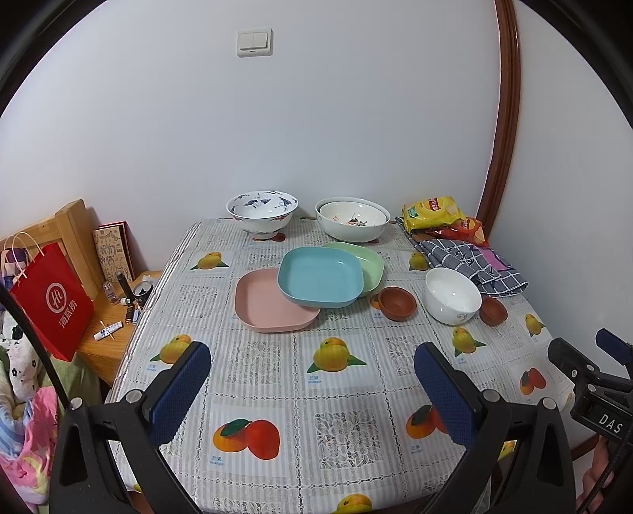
| proximity winner the surface at (463, 179) vs the surface at (341, 439) | the surface at (341, 439) |
| proximity winner the surface at (240, 221) vs the surface at (122, 245) | the surface at (240, 221) |
| proximity winner the surface at (184, 219) vs the surface at (234, 99) | the surface at (234, 99) |
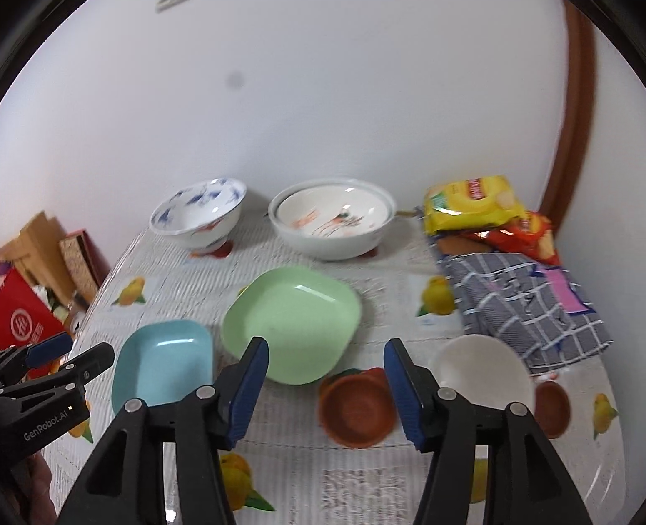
| proximity winner the surface at (240, 253) vs the surface at (364, 301) | the surface at (364, 301) |
